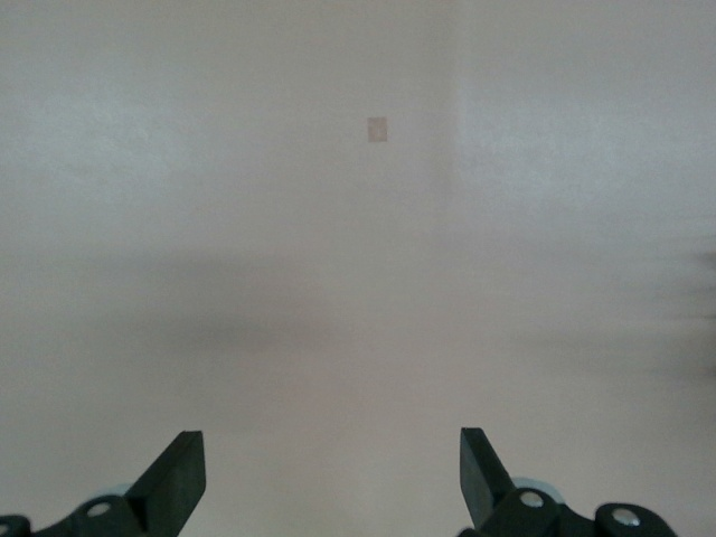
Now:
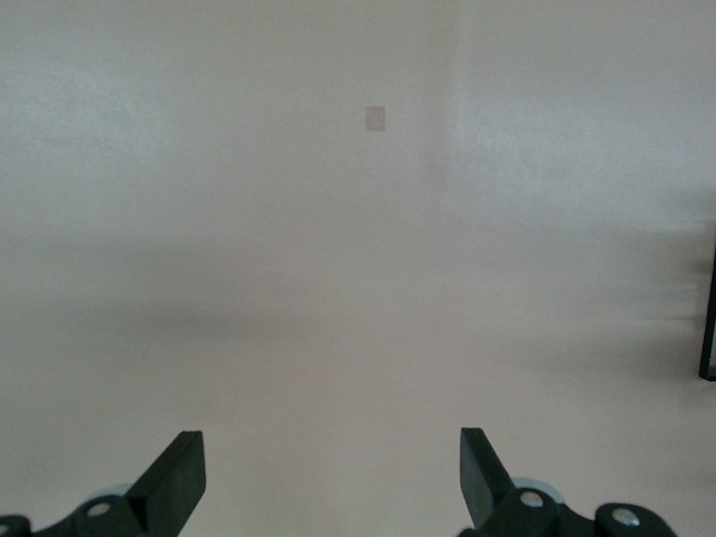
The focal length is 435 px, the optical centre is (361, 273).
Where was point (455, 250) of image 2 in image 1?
[465, 255]
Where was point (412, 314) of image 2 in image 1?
[424, 322]
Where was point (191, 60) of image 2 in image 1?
[198, 86]
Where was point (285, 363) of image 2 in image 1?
[301, 374]
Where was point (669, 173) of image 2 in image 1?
[686, 166]
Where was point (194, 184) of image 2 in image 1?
[205, 203]
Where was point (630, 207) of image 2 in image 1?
[645, 203]
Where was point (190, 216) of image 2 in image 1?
[204, 234]
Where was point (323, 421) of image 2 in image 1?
[341, 431]
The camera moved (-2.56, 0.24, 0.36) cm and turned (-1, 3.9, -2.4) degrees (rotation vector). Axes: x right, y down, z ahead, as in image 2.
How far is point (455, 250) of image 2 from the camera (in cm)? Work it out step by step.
Same point in image 1: (465, 255)
Lens distortion: small
Without the rotation = (465, 255) rotated by (1, -3.9, 2.4) degrees = (435, 251)
Parallax in x = 435 - 455 = -20 px
Pixels from centre = 435 - 361 = 74 px
Depth = (focal length * move right - pixels from centre * move ahead) / parallax = (435 * (-2.56) - 74 * 0.36) / (-20) = (-1113.6 - 26.64) / (-20) = -1140.24 / (-20) = 57.0 cm
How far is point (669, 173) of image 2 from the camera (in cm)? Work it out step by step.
Same point in image 1: (686, 166)
Lens distortion: small
Without the rotation = (686, 166) rotated by (1, -3.9, 2.4) degrees = (647, 176)
Parallax in x = 647 - 669 = -22 px
Pixels from centre = 647 - 361 = 286 px
Depth = (focal length * move right - pixels from centre * move ahead) / parallax = (435 * (-2.56) - 286 * 0.36) / (-22) = (-1113.6 - 102.96) / (-22) = -1216.56 / (-22) = 55.3 cm
